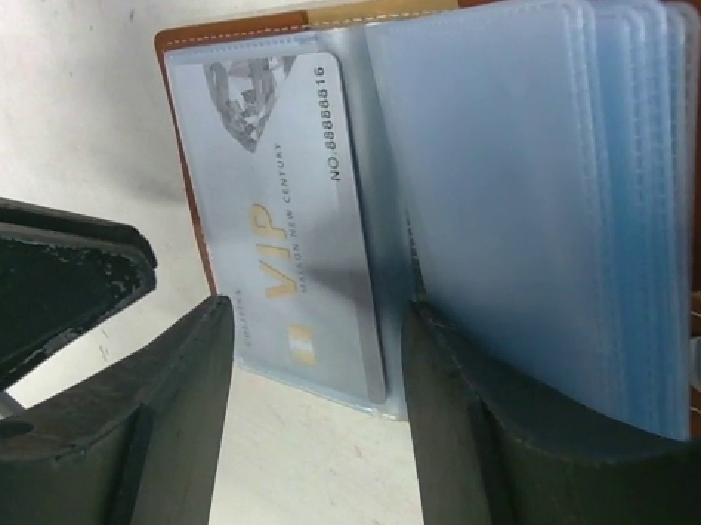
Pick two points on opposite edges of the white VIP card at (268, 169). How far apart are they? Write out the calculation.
Real size ≈ 8.8 cm
Edge pixels: (249, 44), (302, 385)
Size in pixels = √((302 − 249)² + (385 − 44)²) = 345 px
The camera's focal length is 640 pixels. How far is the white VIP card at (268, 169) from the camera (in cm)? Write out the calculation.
Depth = focal length × real size / size in pixels = 640 × 8.8 / 345 = 16.3 cm
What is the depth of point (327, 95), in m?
0.137
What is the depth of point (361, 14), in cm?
13.4
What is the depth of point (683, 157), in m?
0.094
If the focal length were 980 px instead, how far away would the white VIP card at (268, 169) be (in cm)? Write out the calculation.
Depth = focal length × real size / size in pixels = 980 × 8.8 / 345 = 25.0 cm
